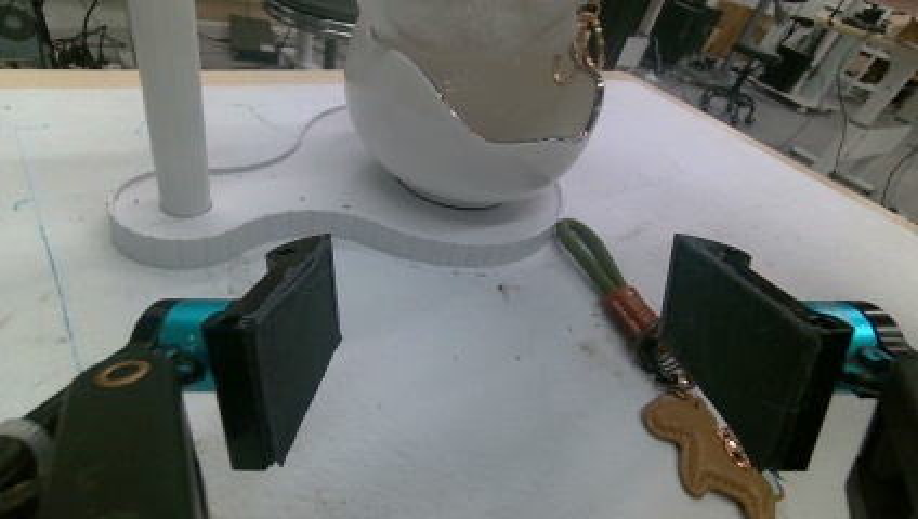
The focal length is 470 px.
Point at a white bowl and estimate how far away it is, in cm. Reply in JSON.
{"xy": [477, 139], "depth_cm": 20.7}
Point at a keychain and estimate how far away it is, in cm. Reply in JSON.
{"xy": [717, 470], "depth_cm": 18.4}
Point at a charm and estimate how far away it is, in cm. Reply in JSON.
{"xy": [680, 422], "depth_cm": 19.8}
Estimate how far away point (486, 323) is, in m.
0.221
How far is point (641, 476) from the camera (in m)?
0.179
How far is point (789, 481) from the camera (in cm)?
19.6
